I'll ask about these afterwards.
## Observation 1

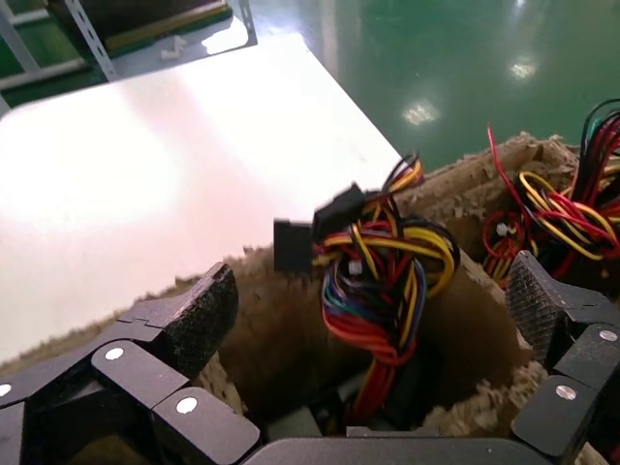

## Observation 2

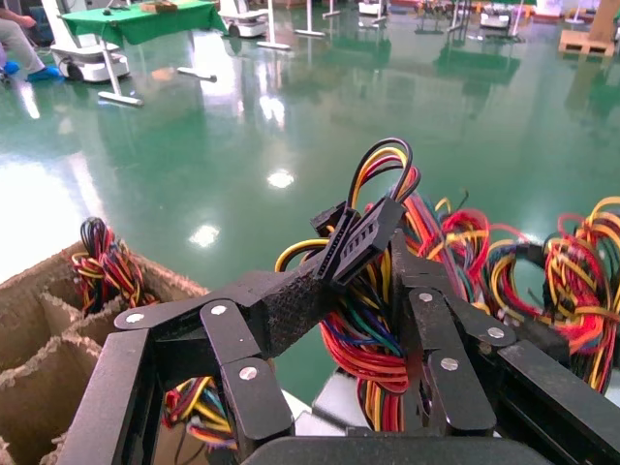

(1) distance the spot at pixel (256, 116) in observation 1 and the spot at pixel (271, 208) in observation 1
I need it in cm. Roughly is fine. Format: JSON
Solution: {"result_cm": 22}
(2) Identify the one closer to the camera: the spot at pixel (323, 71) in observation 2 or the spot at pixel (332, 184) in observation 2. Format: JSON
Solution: {"result": "spot at pixel (332, 184) in observation 2"}
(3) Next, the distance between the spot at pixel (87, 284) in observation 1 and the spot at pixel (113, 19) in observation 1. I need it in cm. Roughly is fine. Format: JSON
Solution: {"result_cm": 130}
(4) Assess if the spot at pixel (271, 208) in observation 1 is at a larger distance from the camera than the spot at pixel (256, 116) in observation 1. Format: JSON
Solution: {"result": false}
